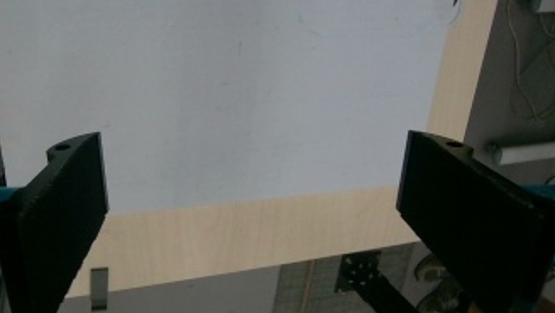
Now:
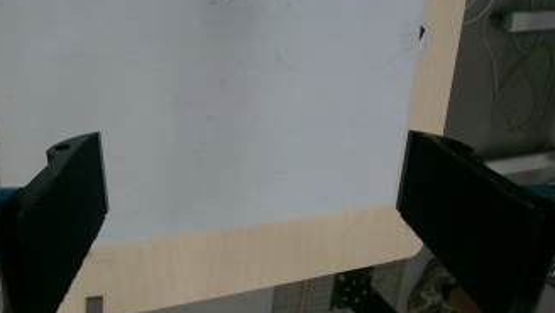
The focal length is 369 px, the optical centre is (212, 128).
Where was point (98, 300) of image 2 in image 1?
[104, 271]
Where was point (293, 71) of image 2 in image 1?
[316, 35]
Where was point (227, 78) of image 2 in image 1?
[245, 40]
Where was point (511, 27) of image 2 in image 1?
[539, 8]
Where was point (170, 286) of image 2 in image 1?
[177, 260]
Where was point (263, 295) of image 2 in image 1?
[269, 274]
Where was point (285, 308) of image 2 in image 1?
[289, 289]
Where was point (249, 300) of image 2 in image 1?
[254, 279]
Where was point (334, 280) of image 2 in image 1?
[340, 262]
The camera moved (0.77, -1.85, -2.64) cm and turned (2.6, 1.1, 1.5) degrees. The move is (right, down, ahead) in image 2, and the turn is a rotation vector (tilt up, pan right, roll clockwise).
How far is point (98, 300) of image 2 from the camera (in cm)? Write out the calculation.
In image 1: (104, 271)
Lens distortion: small
With the camera's turn undone = (104, 271) rotated by (-2.6, -1.1, -1.5) degrees = (98, 294)
Shift in y = 294 − 300 = -6 px, too small to triangulate
Estimated depth ≈ 45.8 cm
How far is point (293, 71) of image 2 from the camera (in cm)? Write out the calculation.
In image 1: (316, 35)
Lens distortion: small
With the camera's turn undone = (316, 35) rotated by (-2.6, -1.1, -1.5) degrees = (305, 50)
Shift in y = 50 − 71 = -21 px
Pixels from centre = 50 − 128 = -78 px
Depth = (focal length × move down − pixels from centre × move ahead) / shift = (369 × (-1.85) − (-78) × (-2.64)) / (-21) = (-682.65 − 205.92) / (-21) = -888.57 / (-21) = 42.3 cm
